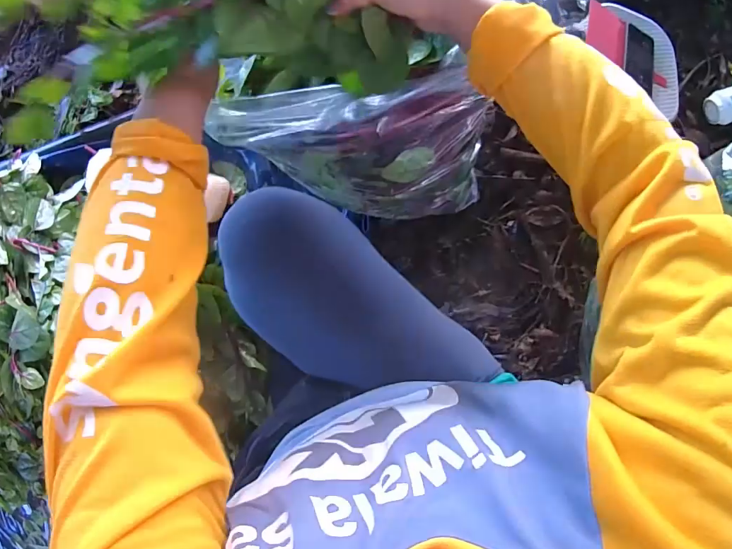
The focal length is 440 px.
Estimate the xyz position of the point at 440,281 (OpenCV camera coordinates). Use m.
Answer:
(0.149, 0.017, 0.857)

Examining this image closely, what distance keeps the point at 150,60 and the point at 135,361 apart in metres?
0.246

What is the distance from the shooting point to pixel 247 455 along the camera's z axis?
18.16 inches

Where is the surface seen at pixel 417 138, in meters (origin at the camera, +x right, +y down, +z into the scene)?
(0.065, -0.161, 0.504)

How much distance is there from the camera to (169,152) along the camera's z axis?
0.278 meters

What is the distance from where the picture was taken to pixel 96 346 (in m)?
0.207

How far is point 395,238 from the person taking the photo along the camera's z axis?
0.880 m

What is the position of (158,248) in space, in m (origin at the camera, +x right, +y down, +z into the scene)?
(-0.129, -0.014, 0.250)

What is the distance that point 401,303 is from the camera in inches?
18.63

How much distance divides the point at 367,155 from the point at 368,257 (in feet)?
0.464

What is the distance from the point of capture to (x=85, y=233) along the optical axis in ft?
0.777

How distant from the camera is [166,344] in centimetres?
24.5

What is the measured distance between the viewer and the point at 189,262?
27.2 cm

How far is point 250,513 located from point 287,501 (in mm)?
26

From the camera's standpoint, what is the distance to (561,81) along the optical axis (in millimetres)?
271

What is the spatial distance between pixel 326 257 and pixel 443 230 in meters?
0.475

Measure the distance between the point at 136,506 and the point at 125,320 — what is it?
4.28 inches
